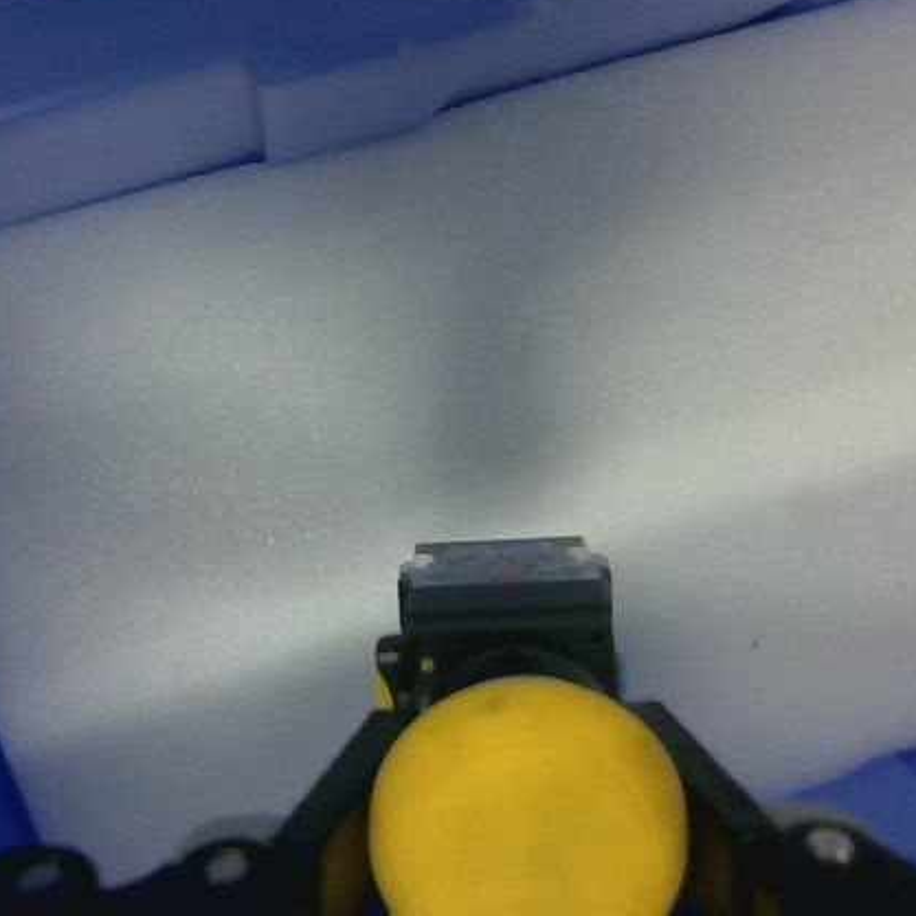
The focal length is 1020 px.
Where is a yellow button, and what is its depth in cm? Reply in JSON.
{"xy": [528, 796], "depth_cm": 11.9}
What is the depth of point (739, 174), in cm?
21.9
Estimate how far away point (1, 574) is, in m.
0.210
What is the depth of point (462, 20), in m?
0.100
